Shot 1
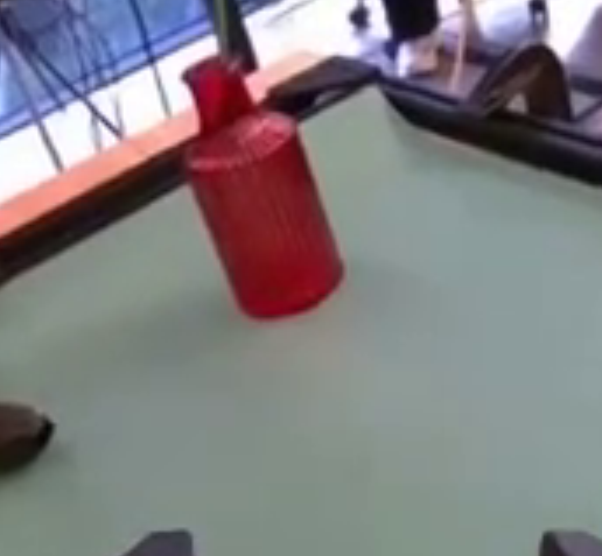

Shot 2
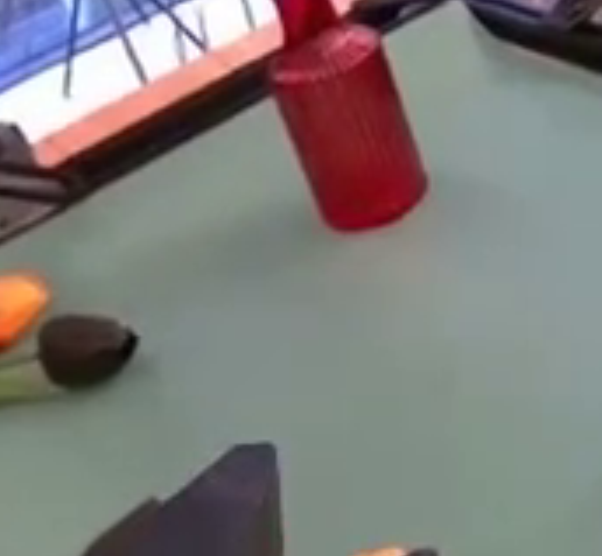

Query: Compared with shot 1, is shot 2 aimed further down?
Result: yes
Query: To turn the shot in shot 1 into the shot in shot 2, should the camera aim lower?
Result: yes
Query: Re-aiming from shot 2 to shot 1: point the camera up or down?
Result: up
